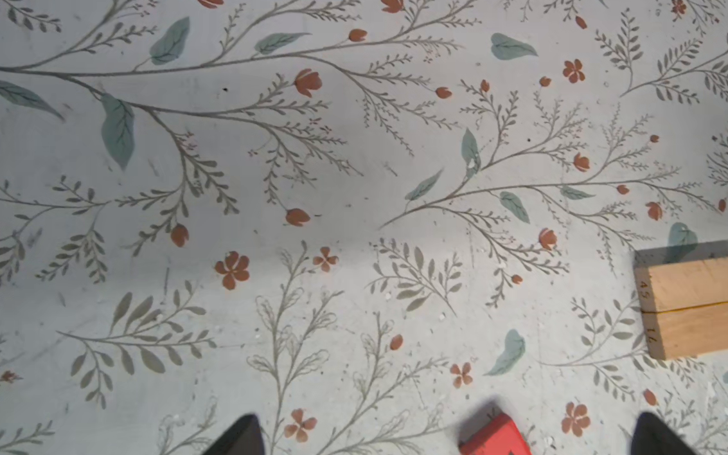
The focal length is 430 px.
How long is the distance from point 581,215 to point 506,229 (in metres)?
0.050

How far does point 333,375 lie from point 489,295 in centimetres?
9.2

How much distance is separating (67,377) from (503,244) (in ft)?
0.721

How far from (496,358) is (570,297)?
0.055 metres

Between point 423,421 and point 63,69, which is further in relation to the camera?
point 63,69

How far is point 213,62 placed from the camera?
259 millimetres

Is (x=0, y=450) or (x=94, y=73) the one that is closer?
(x=0, y=450)

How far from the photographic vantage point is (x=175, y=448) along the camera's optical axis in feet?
0.750

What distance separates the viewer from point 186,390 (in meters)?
0.232

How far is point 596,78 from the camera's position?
263 mm

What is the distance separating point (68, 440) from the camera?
0.752ft

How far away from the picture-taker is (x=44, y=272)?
24.1cm

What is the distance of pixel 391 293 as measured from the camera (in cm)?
24.0

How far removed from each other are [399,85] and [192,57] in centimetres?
11.6

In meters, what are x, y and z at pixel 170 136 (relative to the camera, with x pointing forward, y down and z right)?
(0.252, -0.047, -0.099)

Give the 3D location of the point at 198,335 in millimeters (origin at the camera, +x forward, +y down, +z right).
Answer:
(236, 48, -77)

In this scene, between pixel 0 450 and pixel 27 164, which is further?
pixel 27 164

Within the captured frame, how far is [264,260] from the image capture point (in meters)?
0.242

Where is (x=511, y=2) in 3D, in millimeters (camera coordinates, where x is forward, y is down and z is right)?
(270, -143, 100)

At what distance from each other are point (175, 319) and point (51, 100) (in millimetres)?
125

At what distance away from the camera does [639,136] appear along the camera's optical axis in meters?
0.256
